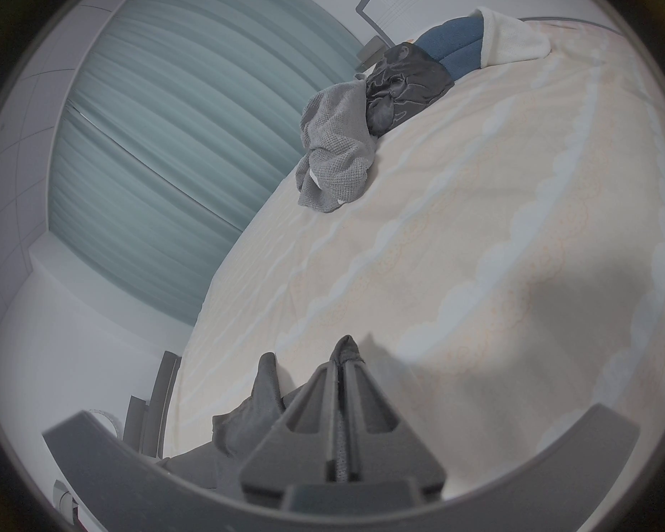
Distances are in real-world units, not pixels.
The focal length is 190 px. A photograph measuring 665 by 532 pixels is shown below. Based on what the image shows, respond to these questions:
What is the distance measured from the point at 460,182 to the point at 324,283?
5.42 inches

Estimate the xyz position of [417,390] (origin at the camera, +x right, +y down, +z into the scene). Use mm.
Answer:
(40, 59, 73)

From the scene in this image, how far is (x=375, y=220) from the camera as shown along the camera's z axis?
16.1 cm

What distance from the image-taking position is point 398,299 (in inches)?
4.21

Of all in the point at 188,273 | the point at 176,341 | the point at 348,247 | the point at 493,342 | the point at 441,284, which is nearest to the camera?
the point at 493,342

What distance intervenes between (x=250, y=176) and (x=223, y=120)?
46.2 centimetres

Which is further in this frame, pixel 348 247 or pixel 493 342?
pixel 348 247

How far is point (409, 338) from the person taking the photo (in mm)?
90

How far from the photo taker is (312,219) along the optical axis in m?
0.278

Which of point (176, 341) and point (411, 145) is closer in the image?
point (411, 145)

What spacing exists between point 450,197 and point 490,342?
9.6 cm

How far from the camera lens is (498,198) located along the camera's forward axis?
0.083 m

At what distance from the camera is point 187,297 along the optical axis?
1.768m

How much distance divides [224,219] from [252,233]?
34.63 inches

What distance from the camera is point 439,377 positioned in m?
0.069

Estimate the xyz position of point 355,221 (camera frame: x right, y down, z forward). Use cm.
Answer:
(2.3, -4.4, 18.5)

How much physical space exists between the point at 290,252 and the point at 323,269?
0.109 metres

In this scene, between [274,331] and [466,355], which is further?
[274,331]

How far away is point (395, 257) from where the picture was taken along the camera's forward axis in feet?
0.408

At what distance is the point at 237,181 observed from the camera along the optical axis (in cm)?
123.9

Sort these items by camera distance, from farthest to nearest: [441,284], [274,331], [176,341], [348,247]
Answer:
[176,341], [274,331], [348,247], [441,284]

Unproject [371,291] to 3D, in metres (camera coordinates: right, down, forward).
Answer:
(0.026, 0.018, 0.126)
